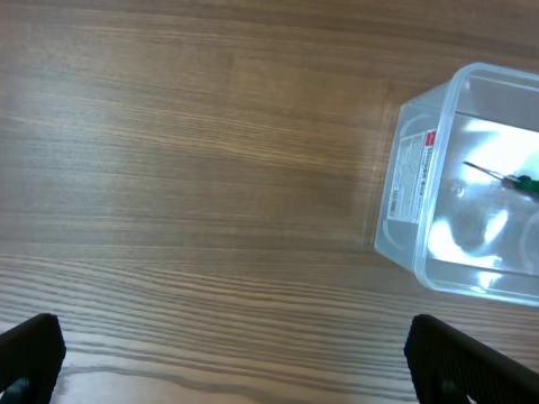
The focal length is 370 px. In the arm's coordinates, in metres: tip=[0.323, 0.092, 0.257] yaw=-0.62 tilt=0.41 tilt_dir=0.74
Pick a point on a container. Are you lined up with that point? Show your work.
Container: at (492, 245)
Going straight down, the gripper lands at: (211, 221)
Error right in the picture ≈ 0.313 m
Error up in the picture ≈ -0.026 m
Picture right, in the arm's axes = (cos(yaw), sin(yaw)) = (cos(-0.62), sin(-0.62)) = (0.814, -0.581)
Picture up, in the arm's axes = (-sin(yaw), cos(yaw)) = (0.581, 0.814)
Move = error right × picture right + error up × picture up = 0.313 × (0.814, -0.581) + (-0.026) × (0.581, 0.814) = (0.240, -0.203) m
Goal = tip + move = (0.323, 0.092) + (0.240, -0.203) = (0.563, -0.111) m
Distance to move = √(0.240² + (-0.203)²) = 0.314 m
Lined up (within 0.02 m)? 0.314 ≥ 0.02, so no
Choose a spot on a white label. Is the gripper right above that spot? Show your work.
White label: at (414, 152)
Going straight down, the gripper lands at: (211, 221)
Error right in the picture ≈ 0.185 m
Error up in the picture ≈ 0.070 m
Picture right, in the arm's axes = (cos(yaw), sin(yaw)) = (cos(-0.62), sin(-0.62)) = (0.814, -0.581)
Picture up, in the arm's axes = (-sin(yaw), cos(yaw)) = (0.581, 0.814)
Move = error right × picture right + error up × picture up = 0.185 × (0.814, -0.581) + 0.070 × (0.581, 0.814) = (0.191, -0.051) m
Goal = tip + move = (0.323, 0.092) + (0.191, -0.051) = (0.514, 0.041) m
Distance to move = √(0.191² + (-0.051)²) = 0.198 m
Lined up (within 0.02 m)? 0.198 ≥ 0.02, so no
